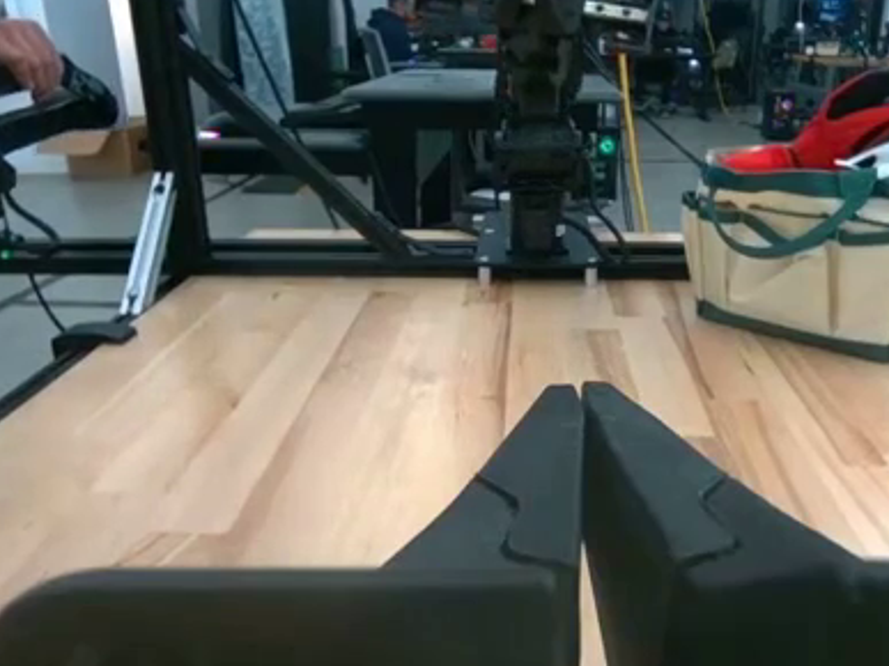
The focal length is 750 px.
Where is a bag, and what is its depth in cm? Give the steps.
Pixel: (814, 239)
Edge pixels: (797, 339), (821, 173)
Apparent size = √((821 − 797)² + (339 − 173)²) = 168 px
Physical size ≈ 13.5 cm
Depth = focal length × physical size / apparent size = 750 × 13.5 / 168 = 60.3 cm
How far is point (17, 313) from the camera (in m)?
2.923
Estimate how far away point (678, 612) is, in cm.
6.2
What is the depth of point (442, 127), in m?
1.208
